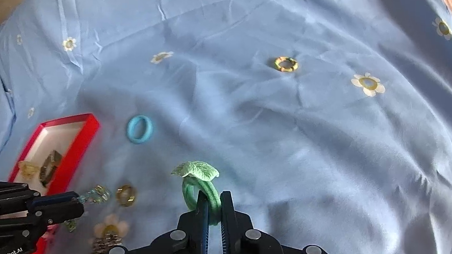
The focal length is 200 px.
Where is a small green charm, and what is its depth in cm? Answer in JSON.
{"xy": [198, 174], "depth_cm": 11.7}
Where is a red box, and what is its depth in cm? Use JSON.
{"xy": [69, 135], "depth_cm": 28.7}
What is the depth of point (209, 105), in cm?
21.3
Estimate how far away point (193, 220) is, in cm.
9.2
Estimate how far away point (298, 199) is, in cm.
12.7
